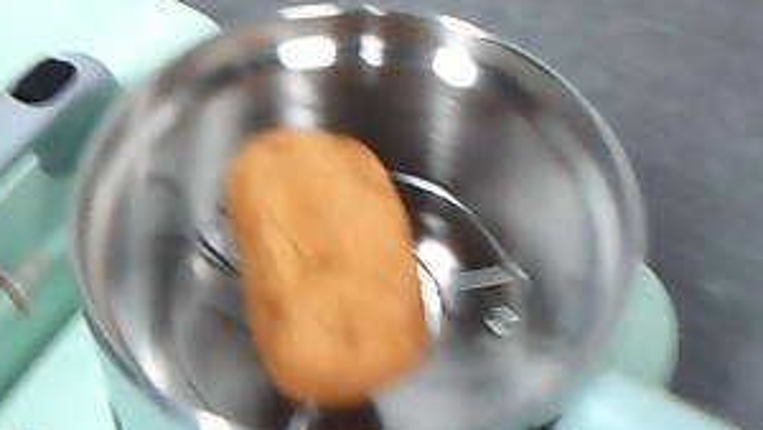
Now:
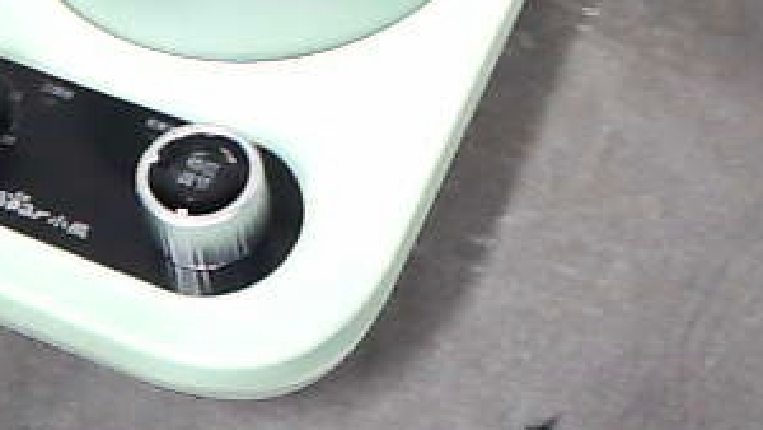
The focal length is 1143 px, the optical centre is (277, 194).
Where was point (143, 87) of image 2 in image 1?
out of view
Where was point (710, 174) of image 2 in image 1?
out of view
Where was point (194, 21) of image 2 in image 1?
out of view
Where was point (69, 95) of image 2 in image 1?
out of view
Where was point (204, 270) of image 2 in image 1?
out of view
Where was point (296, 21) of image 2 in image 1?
out of view
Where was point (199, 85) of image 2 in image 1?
out of view
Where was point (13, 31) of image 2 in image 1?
out of view
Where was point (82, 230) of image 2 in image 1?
out of view
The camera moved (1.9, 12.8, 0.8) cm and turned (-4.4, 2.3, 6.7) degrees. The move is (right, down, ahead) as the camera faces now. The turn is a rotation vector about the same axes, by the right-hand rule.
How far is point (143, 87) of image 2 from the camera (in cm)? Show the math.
Match in image 1: out of view, so can't triangulate
Depth by eye ≈ 33.6 cm
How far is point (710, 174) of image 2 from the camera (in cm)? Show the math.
Match in image 1: out of view, so can't triangulate
Depth by eye ≈ 37.2 cm
